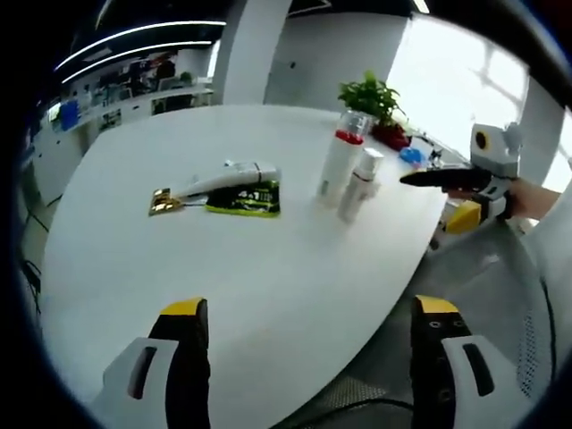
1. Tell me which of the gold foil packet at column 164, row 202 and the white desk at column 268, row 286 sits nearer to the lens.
the white desk
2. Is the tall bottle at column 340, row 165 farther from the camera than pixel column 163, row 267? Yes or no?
yes
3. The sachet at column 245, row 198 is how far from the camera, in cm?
28.9 cm
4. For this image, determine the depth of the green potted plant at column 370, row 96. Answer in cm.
82.4 cm
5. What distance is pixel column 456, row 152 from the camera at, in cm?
153.7 cm
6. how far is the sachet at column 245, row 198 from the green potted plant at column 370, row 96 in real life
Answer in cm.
94.7 cm
